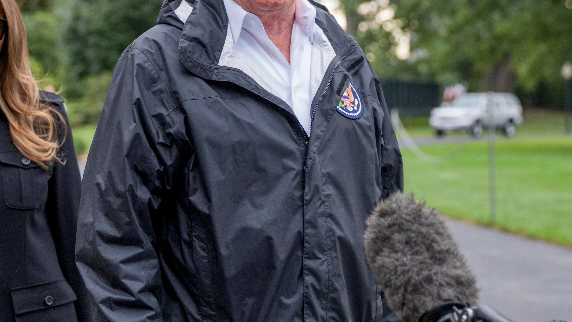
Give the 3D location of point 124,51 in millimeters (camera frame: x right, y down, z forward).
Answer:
(-400, -272, 2376)

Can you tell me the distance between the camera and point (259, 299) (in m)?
2.27

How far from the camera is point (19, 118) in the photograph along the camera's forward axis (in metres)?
2.89

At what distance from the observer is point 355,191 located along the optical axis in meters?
2.42

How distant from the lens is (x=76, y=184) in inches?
116

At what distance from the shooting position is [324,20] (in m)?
2.62

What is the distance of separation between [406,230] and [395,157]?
1.02m

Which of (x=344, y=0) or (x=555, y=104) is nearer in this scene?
(x=344, y=0)

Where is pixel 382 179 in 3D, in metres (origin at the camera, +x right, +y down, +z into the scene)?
(0.27, 0.05, 2.71)

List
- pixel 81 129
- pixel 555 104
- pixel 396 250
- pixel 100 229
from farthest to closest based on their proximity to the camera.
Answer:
pixel 555 104
pixel 81 129
pixel 100 229
pixel 396 250

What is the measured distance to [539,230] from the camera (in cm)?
1279

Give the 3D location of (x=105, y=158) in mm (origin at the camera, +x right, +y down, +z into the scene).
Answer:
(-429, -5, 2262)

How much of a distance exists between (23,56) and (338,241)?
1.30 meters

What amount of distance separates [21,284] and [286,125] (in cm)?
99

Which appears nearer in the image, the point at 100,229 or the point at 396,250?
the point at 396,250

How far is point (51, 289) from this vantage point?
2.79 metres

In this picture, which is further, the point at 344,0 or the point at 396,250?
the point at 344,0

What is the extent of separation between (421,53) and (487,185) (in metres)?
44.1

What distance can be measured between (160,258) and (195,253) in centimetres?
12

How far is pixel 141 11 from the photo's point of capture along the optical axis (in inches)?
2004

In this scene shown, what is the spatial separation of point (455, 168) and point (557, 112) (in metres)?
40.8

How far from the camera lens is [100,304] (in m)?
2.16

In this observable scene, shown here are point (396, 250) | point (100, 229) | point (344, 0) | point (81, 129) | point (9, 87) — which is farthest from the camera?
point (344, 0)
